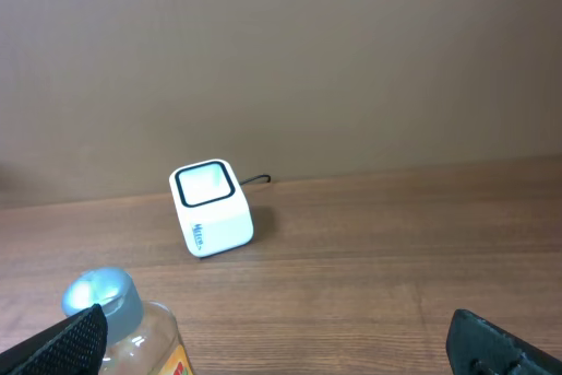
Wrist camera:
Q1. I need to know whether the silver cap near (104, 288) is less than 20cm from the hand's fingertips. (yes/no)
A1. yes

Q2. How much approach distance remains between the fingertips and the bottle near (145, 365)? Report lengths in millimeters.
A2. roughly 48mm

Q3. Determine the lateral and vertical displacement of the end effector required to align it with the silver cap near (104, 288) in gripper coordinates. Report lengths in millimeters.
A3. left by 79mm, then down by 33mm

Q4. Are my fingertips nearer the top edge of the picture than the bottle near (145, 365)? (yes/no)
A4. yes

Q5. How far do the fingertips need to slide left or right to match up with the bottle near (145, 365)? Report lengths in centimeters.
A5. left by 6.3cm

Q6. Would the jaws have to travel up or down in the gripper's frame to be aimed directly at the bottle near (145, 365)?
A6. down

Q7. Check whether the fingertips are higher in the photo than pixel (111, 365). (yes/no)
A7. yes

